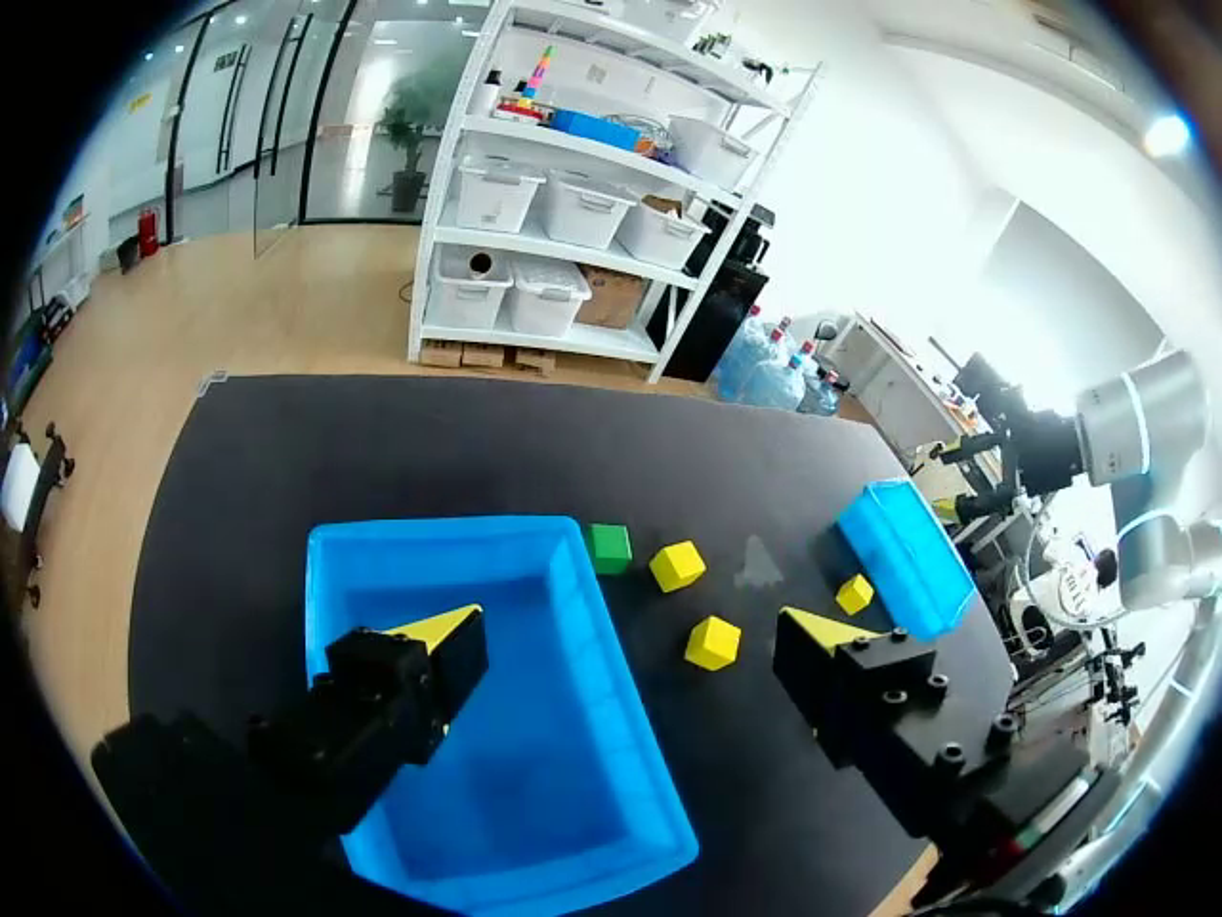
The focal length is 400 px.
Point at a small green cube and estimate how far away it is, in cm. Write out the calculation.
Location: (608, 543)
Edge pixels: (609, 524), (609, 574)
Size in the image = 574 - 524 = 50 px
Real size ≈ 4.0 cm
Depth = focal length * real size / size in the image = 400 * 4.0 / 50 = 32.0 cm
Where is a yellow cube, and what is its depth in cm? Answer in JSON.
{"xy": [715, 639], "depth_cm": 28.3}
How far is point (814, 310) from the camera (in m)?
2.604
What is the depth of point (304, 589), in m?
0.204
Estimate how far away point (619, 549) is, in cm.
31.2
